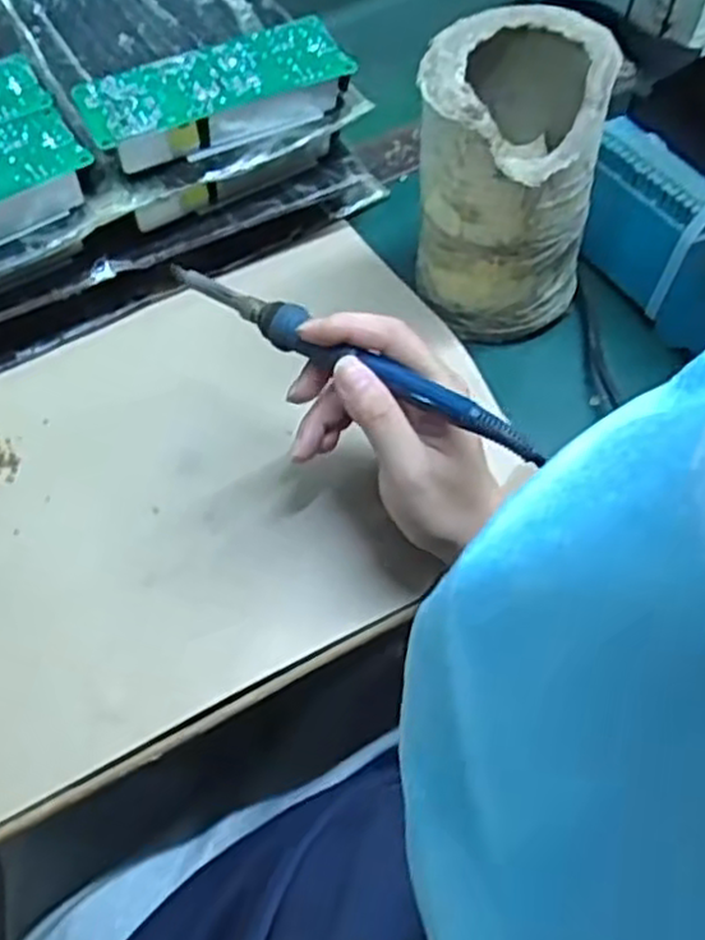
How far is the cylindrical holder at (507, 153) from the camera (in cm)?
48.4
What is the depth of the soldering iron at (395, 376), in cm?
39.7
